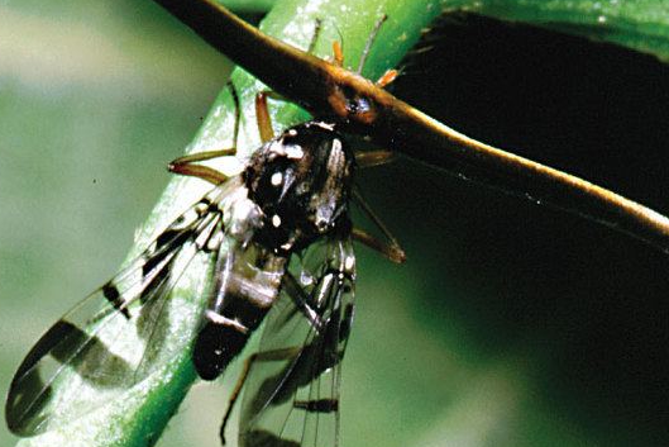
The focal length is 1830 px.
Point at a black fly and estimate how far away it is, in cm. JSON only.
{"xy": [270, 251], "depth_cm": 4.6}
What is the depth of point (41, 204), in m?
0.054
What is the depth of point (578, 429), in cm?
5.4
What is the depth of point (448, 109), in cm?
5.2
